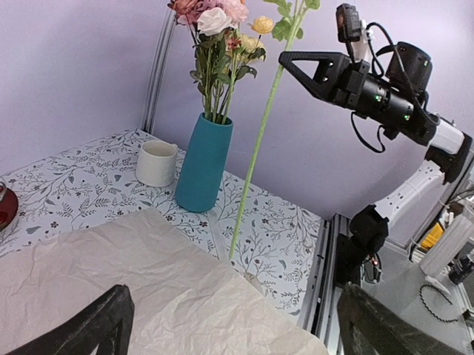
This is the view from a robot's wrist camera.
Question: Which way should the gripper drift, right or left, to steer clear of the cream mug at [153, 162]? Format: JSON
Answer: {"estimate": "right"}

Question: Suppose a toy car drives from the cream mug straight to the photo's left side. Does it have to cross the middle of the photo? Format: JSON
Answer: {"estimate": "no"}

